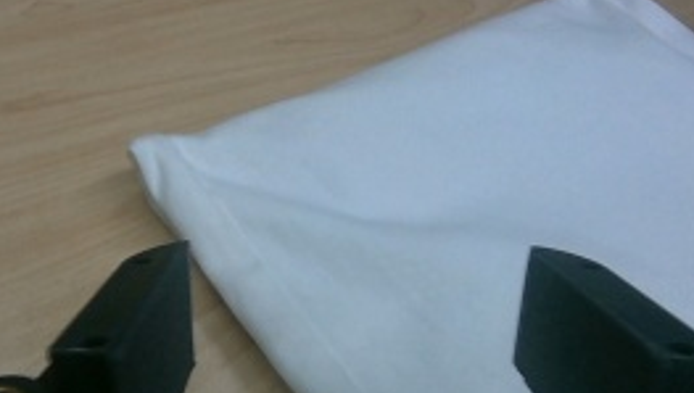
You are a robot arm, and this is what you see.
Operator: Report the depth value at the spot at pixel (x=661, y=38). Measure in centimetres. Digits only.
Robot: 33.4
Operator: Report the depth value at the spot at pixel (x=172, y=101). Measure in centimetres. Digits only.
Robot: 21.0
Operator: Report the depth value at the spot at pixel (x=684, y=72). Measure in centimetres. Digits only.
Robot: 30.5
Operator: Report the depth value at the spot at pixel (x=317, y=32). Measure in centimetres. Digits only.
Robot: 27.4
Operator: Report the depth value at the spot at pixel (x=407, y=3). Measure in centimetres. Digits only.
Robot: 32.2
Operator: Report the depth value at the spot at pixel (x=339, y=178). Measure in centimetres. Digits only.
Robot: 18.1
